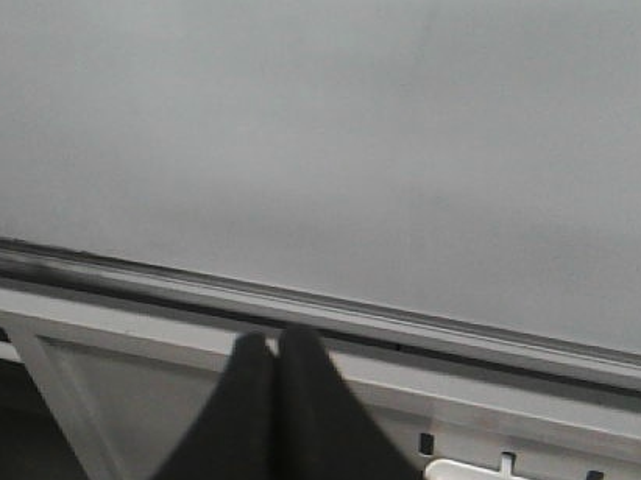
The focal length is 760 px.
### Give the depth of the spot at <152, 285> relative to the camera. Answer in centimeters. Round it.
Roughly 35cm.

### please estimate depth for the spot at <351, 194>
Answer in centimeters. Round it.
Depth: 29cm.

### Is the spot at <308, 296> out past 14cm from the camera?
yes

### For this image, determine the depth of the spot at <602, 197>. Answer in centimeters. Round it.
About 26cm from the camera.

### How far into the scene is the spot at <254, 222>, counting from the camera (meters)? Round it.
0.31m from the camera.

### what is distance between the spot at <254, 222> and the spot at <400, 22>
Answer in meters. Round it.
The distance is about 0.11m.

